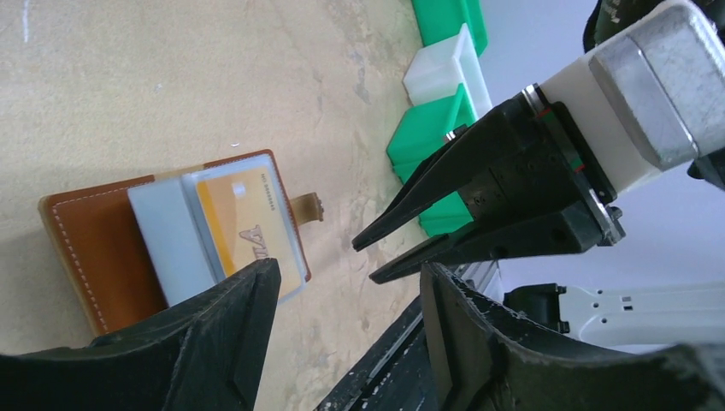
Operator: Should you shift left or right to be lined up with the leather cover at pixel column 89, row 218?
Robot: Left.
